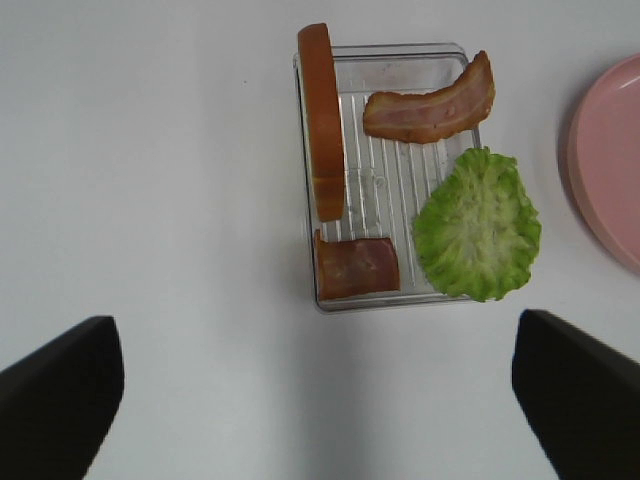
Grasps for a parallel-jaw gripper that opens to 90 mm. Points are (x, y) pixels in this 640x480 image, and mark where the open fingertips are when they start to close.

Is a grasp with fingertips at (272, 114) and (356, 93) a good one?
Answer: Yes

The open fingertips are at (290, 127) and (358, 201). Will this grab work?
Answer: No

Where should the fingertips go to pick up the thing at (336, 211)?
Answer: [[283, 125], [349, 116]]

